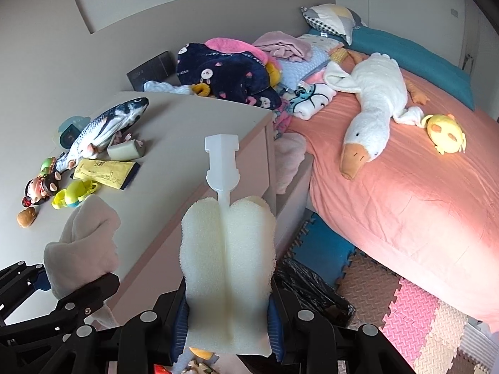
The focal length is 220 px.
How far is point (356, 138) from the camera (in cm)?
52.1
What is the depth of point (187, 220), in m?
0.100
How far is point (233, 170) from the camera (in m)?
0.108
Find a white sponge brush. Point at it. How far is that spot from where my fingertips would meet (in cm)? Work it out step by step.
Where the fingertips would meet: at (229, 280), depth ≈ 12.9 cm
White sponge brush: at (227, 257), depth ≈ 9.6 cm
Forward = object depth - fingertip depth = 9.6 - 12.9 = -3.3 cm
Right of the fingertips ≈ -0.1 cm
Down from the fingertips ≈ -2.0 cm
Straight-line distance = √(forward² + right² + down²) = √((-3.3)² + (-0.1)² + (-2.0)²) = 3.9 cm
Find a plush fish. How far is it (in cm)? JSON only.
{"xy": [95, 138], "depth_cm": 29.5}
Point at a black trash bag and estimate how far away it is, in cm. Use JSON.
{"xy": [315, 294], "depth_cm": 70.3}
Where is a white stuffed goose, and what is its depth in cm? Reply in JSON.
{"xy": [376, 82], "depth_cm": 56.9}
